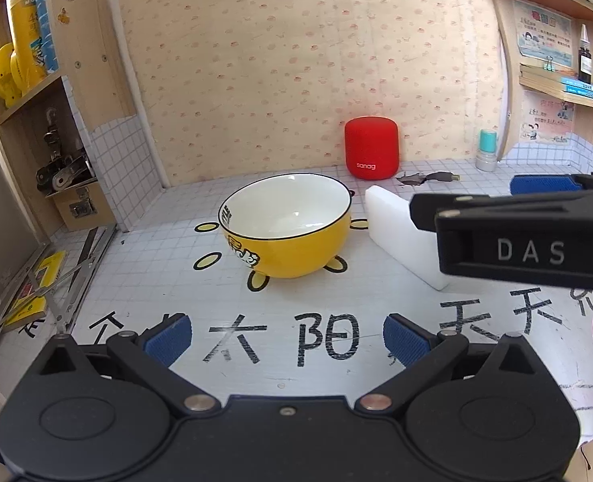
Relative to the camera, pixel (207, 1) sits at a depth of 12.1in.
The depth of pixel (245, 172) is 19.1in.
As the crow flies, pixel (474, 245) to pixel (245, 172) is 17.6in.
